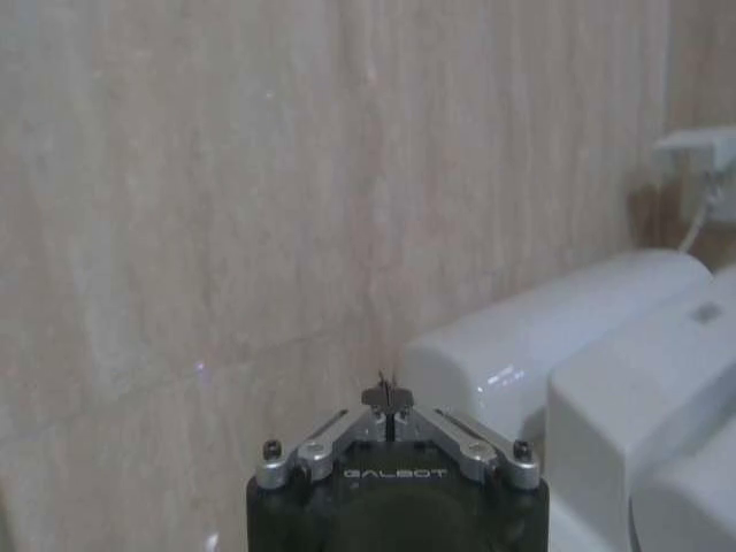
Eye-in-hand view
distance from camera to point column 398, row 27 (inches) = 16.6
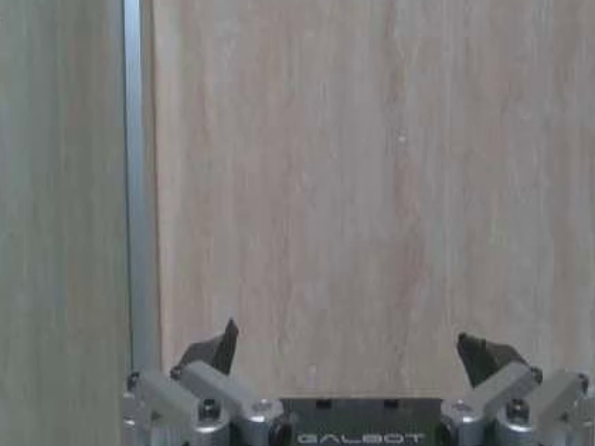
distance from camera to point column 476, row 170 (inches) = 25.9
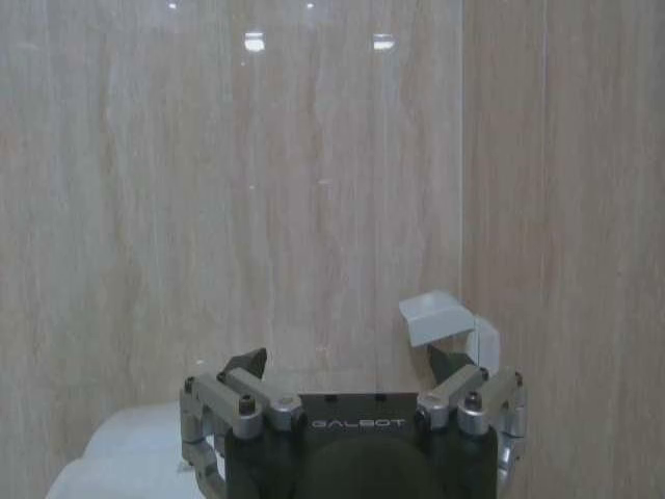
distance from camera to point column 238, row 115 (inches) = 25.6
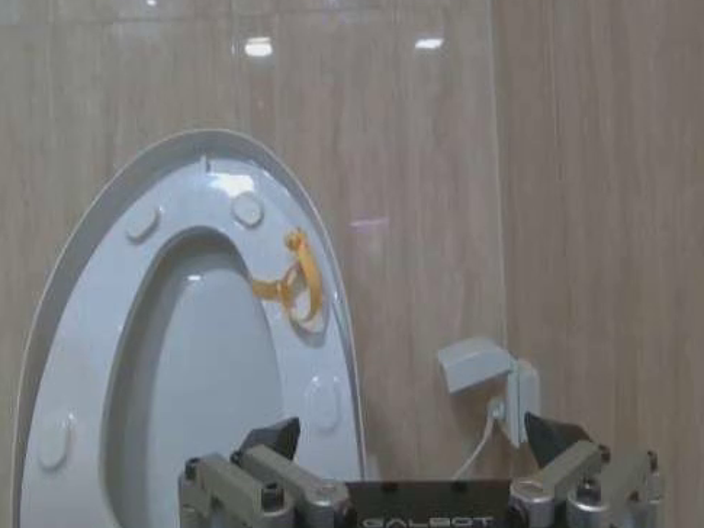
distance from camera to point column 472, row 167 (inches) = 34.2
